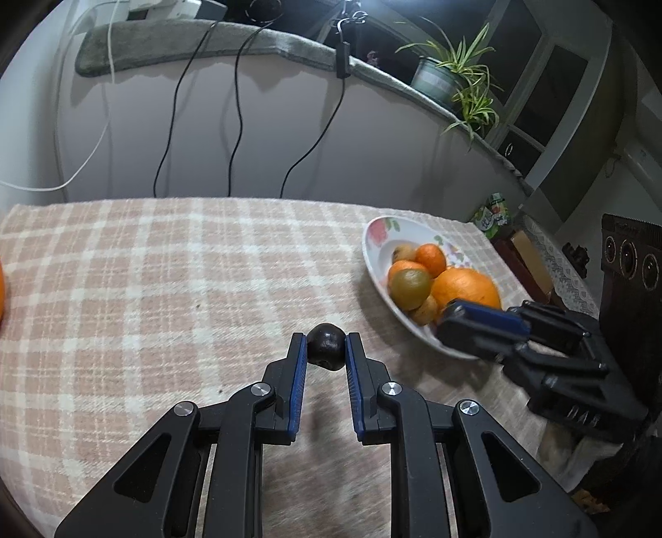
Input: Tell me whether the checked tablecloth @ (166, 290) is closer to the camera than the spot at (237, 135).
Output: Yes.
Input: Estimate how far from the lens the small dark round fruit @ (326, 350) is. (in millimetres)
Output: 121 mm.
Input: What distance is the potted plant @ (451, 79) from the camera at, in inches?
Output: 16.3 in.
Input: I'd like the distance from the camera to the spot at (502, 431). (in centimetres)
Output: 5.1 cm.
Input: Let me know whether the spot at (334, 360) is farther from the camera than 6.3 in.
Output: No.
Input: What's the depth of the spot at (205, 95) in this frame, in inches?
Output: 10.9 in.
